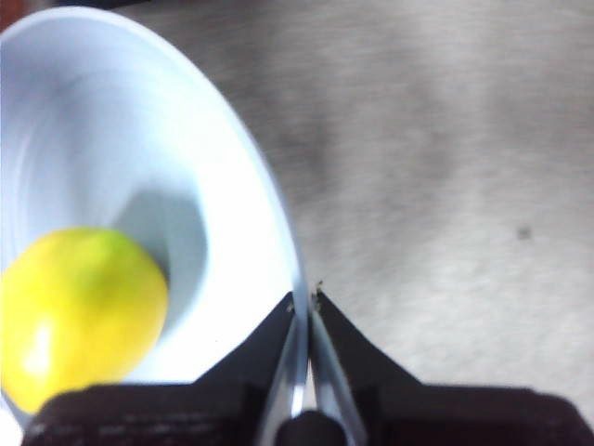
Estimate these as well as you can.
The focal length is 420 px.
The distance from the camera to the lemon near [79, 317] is 15 cm.
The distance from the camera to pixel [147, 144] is 17 cm.
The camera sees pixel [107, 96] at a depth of 17 cm.
